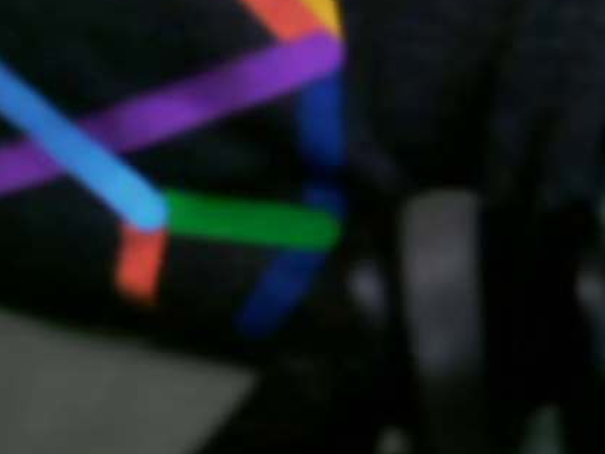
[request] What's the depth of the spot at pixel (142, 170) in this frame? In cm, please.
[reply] Approx. 12.7 centimetres
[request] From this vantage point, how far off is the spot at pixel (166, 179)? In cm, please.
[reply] Approx. 12.6 centimetres
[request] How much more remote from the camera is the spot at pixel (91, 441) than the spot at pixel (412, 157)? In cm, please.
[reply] Approx. 2.5 centimetres
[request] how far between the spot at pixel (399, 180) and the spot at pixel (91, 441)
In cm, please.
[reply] Approx. 6.6 centimetres
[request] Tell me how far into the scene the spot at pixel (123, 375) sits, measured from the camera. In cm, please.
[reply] Approx. 13.6 centimetres
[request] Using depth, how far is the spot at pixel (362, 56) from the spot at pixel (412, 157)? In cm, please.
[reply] Approx. 1.6 centimetres
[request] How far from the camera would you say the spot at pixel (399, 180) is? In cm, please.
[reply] Approx. 11.2 centimetres
